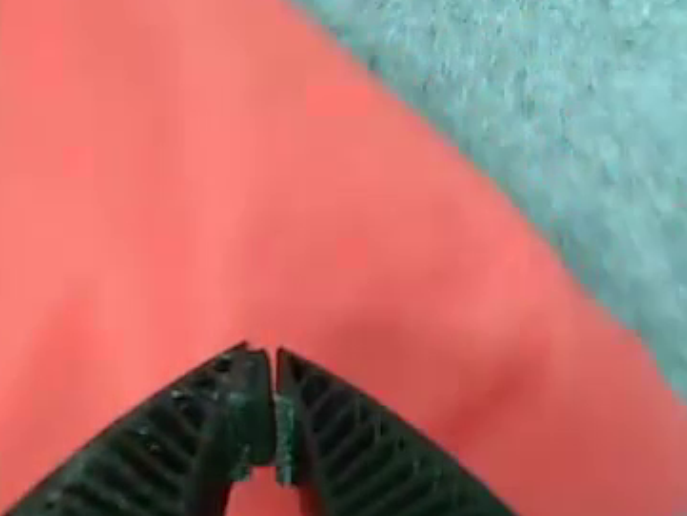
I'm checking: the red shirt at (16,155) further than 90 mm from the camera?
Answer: Yep.
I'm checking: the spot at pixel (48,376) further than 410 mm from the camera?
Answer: Nope.
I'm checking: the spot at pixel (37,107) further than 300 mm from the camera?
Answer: Nope.
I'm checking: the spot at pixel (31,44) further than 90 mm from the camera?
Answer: Yep.
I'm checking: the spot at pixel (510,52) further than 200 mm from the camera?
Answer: Nope.
